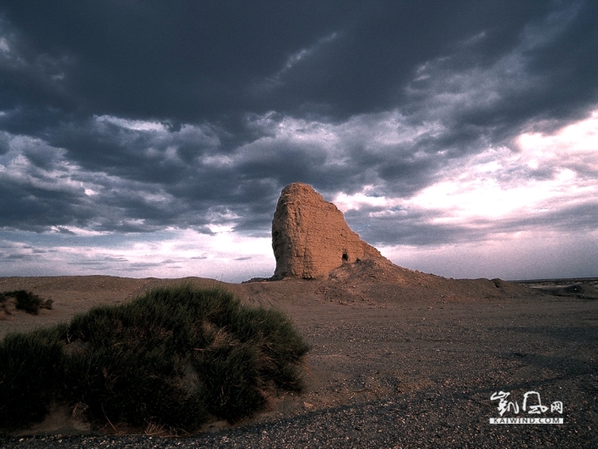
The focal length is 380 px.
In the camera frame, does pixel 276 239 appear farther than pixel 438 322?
Yes

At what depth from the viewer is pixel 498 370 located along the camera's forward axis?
7.76m

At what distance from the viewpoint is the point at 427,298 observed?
23.8m

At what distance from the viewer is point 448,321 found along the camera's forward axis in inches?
637

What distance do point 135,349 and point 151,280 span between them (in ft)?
73.5

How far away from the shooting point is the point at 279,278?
27.0m

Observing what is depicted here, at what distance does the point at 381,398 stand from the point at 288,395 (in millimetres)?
1547

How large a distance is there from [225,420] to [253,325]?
70.6 inches

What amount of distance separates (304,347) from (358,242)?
22.7m

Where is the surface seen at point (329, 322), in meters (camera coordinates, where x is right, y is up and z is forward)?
(1.28, -4.18, 16.39)

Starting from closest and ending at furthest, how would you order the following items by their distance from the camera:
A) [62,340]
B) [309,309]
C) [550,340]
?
[62,340] → [550,340] → [309,309]

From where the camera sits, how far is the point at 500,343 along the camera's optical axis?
440 inches

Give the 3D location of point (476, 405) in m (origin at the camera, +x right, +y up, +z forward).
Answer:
(2.58, -2.65, 5.62)

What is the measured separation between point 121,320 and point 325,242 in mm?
21288

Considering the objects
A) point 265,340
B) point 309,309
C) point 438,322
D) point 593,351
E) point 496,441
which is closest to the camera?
point 496,441

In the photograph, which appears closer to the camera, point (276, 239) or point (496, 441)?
point (496, 441)

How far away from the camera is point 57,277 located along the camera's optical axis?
24.8m

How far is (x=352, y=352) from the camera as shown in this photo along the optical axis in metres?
10.1

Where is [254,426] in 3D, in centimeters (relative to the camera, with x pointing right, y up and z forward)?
(-62, -286, 543)

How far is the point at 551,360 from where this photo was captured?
28.5ft

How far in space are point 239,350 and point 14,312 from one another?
54.7 ft

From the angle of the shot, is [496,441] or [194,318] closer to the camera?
[496,441]

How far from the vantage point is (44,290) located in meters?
22.1
